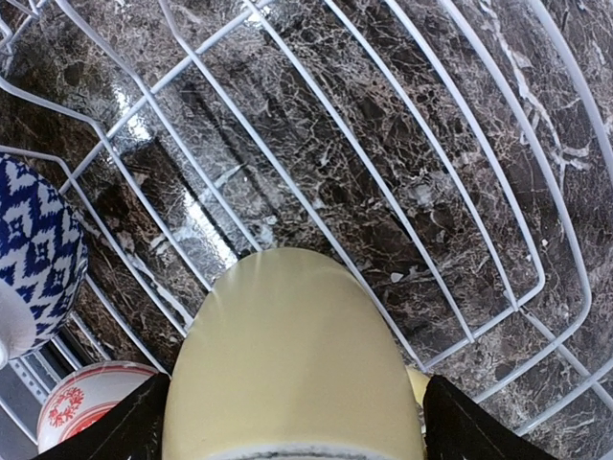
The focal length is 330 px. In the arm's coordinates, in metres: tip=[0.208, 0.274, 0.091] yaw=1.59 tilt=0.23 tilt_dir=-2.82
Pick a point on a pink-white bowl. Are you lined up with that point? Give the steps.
Pink-white bowl: pixel (86, 407)
Spot straight below the gripper: (309, 295)
Gap right in the image ≈ -0.105 m
Gap up in the image ≈ -0.039 m
Image right, in the arm's axes = (cos(yaw), sin(yaw)) = (cos(1.59), sin(1.59)) = (-0.019, 1.000)
Image up, in the arm's axes = (-sin(yaw), cos(yaw)) = (-1.000, -0.019)
Move = gap right × image right + gap up × image up = -0.105 × (-0.019, 1.000) + (-0.039) × (-1.000, -0.019) = (0.041, -0.104) m
New position = tip + move = (0.208, 0.274) + (0.041, -0.104) = (0.249, 0.170) m
Length of the move = √(0.041² + (-0.104)²) = 0.112 m
Lined up (within 0.02 m)? 0.112 ≥ 0.02, so no
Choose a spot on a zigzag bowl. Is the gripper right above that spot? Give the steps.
Zigzag bowl: pixel (34, 249)
Spot straight below the gripper: (309, 295)
Gap right in the image ≈ -0.102 m
Gap up in the image ≈ 0.043 m
Image right, in the arm's axes = (cos(yaw), sin(yaw)) = (cos(1.59), sin(1.59)) = (-0.019, 1.000)
Image up, in the arm's axes = (-sin(yaw), cos(yaw)) = (-1.000, -0.019)
Move = gap right × image right + gap up × image up = -0.102 × (-0.019, 1.000) + 0.043 × (-1.000, -0.019) = (-0.041, -0.103) m
New position = tip + move = (0.208, 0.274) + (-0.041, -0.103) = (0.167, 0.171) m
Length of the move = √((-0.041)² + (-0.103)²) = 0.111 m
Lined up (within 0.02 m)? 0.111 ≥ 0.02, so no
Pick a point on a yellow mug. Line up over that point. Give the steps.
Yellow mug: pixel (287, 355)
Spot straight below the gripper: (309, 295)
Gap right in the image ≈ -0.001 m
Gap up in the image ≈ 0.027 m, after correcting for the viewing angle (in raw pixels, the point is below the landing spot)
Image right, in the arm's axes = (cos(yaw), sin(yaw)) = (cos(1.59), sin(1.59)) = (-0.019, 1.000)
Image up, in the arm's axes = (-sin(yaw), cos(yaw)) = (-1.000, -0.019)
Move = gap right × image right + gap up × image up = -0.001 × (-0.019, 1.000) + 0.027 × (-1.000, -0.019) = (-0.027, -0.002) m
New position = tip + move = (0.208, 0.274) + (-0.027, -0.002) = (0.181, 0.272) m
Length of the move = √((-0.027)² + (-0.002)²) = 0.027 m
Lined up before moving (within 0.02 m)? 0.027 ≥ 0.02, so no
